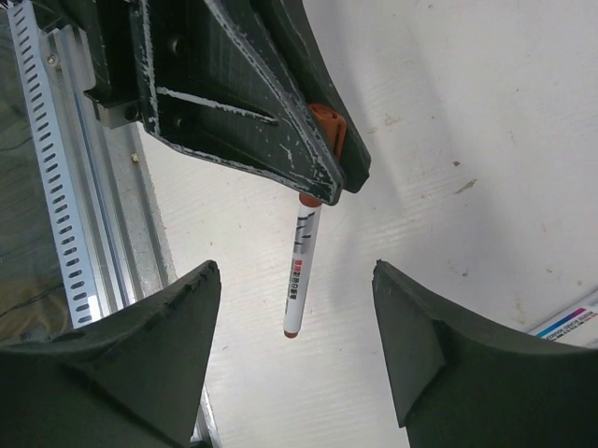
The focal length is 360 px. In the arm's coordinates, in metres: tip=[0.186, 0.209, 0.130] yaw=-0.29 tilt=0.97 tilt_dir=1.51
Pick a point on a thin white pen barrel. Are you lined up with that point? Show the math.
Thin white pen barrel: pixel (308, 218)
Going straight down, the gripper lands at: (350, 259)
Offset right in the picture ≈ 0.002 m
Offset up in the picture ≈ 0.021 m
Picture right, in the arm's axes = (cos(yaw), sin(yaw)) = (cos(-0.29), sin(-0.29)) = (0.958, -0.286)
Picture up, in the arm's axes = (-sin(yaw), cos(yaw)) = (0.286, 0.958)
Move = offset right × picture right + offset up × picture up = 0.002 × (0.958, -0.286) + 0.021 × (0.286, 0.958) = (0.008, 0.020) m
New position = tip + move = (0.186, 0.209) + (0.008, 0.020) = (0.194, 0.229) m
Distance to move = √(0.008² + 0.020²) = 0.022 m
Lined up (within 0.02 m)? 0.022 ≥ 0.02, so no
